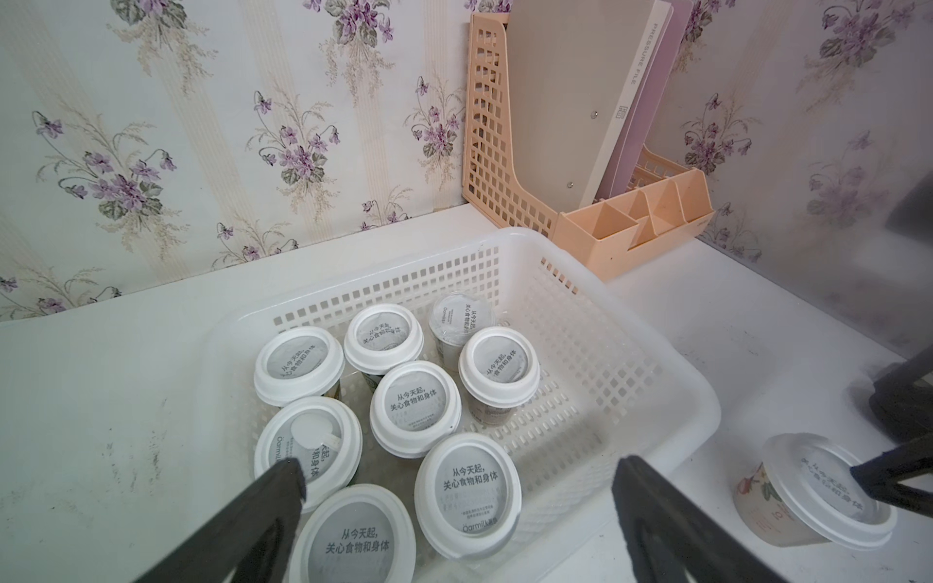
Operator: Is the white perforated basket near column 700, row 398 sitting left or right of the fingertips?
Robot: right
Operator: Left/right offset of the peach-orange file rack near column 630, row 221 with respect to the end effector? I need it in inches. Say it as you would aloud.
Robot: nine inches to the right
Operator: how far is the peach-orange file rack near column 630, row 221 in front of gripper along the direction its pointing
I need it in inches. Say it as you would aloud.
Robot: fifteen inches
